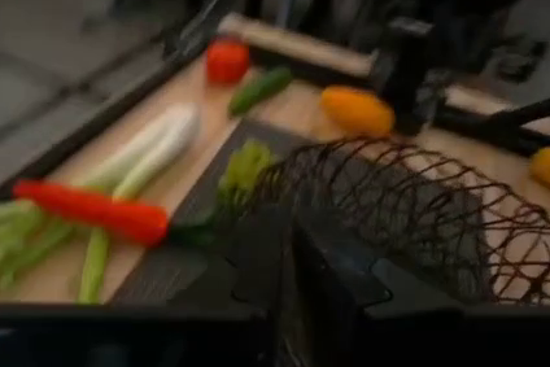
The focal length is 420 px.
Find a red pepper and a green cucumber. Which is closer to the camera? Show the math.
Red pepper: at (132, 219), depth ~ 40.9 cm
Green cucumber: at (270, 83), depth ~ 68.8 cm
Depths: 40.9 < 68.8
Closer: red pepper
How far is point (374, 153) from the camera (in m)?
0.620
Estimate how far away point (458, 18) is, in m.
0.487
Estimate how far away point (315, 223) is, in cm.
9.3
